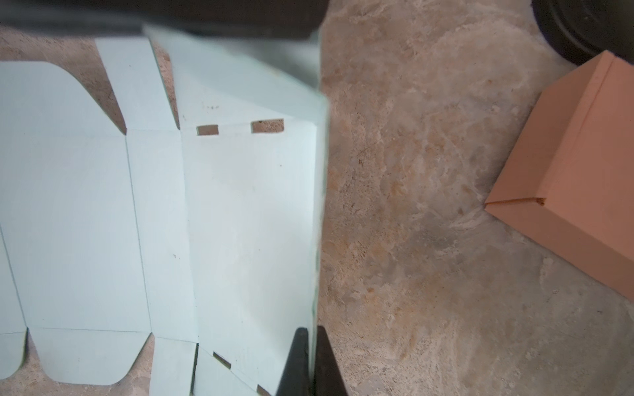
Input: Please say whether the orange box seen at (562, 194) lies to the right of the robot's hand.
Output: yep
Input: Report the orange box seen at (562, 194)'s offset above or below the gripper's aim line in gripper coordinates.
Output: up by 3.6 cm
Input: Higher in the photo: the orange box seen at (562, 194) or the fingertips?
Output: the orange box seen at (562, 194)
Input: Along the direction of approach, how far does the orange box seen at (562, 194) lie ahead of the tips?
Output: 6.5 cm
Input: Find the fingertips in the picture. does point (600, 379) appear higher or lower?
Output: lower
